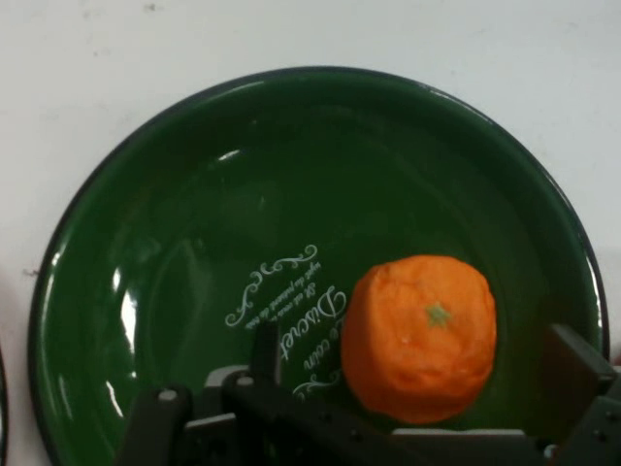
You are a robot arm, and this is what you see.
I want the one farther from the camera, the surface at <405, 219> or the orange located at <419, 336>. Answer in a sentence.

Between the surface at <405, 219> and the orange located at <419, 336>, the one lying at greater depth is the surface at <405, 219>.

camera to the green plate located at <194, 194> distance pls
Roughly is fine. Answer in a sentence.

As far as I can tell, the green plate located at <194, 194> is 27cm from the camera.

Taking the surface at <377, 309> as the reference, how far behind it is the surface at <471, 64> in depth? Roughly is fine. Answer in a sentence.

From the camera, the surface at <471, 64> is more distant than the surface at <377, 309> by 10cm.

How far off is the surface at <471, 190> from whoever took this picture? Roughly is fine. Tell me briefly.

The surface at <471, 190> is at a depth of 27cm.

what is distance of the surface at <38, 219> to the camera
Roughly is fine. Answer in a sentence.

From the viewpoint of this photo, the surface at <38, 219> is 28cm away.

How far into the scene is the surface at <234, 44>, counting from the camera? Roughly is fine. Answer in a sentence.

Looking through the camera, the surface at <234, 44> is about 32cm away.

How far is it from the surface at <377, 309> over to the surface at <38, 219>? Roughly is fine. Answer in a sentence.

A string stretched from the surface at <377, 309> to the surface at <38, 219> would measure 17cm.

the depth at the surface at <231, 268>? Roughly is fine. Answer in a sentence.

Along the camera's viewing axis, the surface at <231, 268> is 26cm out.

